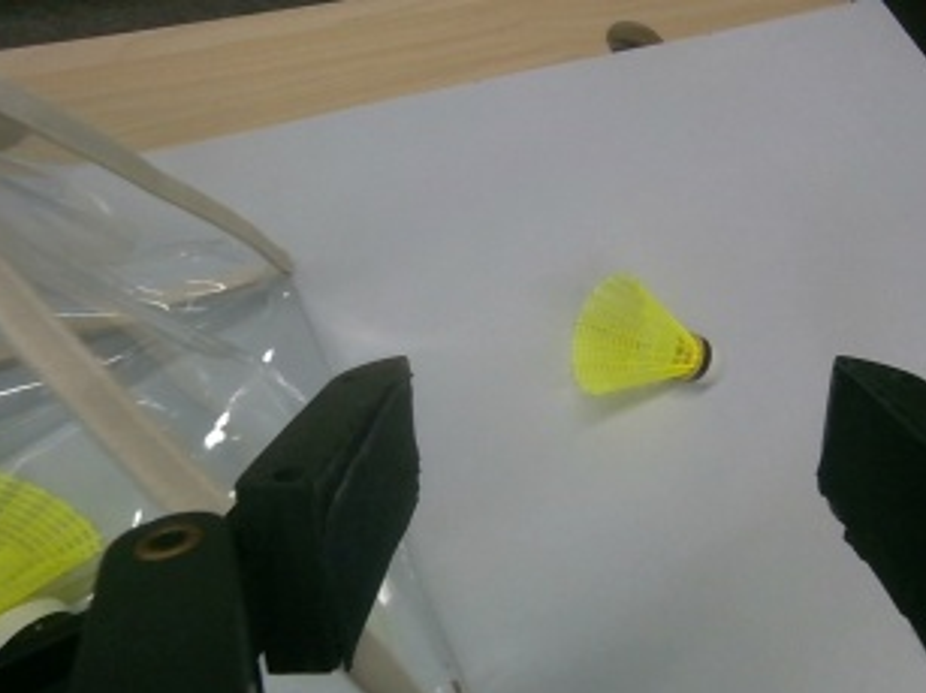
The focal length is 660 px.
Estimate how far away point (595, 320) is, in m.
0.362
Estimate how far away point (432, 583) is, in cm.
29.7
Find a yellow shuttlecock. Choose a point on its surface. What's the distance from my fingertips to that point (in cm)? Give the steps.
Where the fingertips would meet: pixel (615, 399), depth ≈ 11.2 cm
Yellow shuttlecock: pixel (637, 351), depth ≈ 32.6 cm
Forward = object depth − fingertip depth = 32.6 − 11.2 = 21.4 cm
Right of the fingertips ≈ 3.2 cm
Down from the fingertips ≈ -1.1 cm
Distance = √(forward² + right² + down²) = √(21.4² + 3.2² + (-1.1)²) = 21.7 cm
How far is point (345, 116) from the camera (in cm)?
37.8
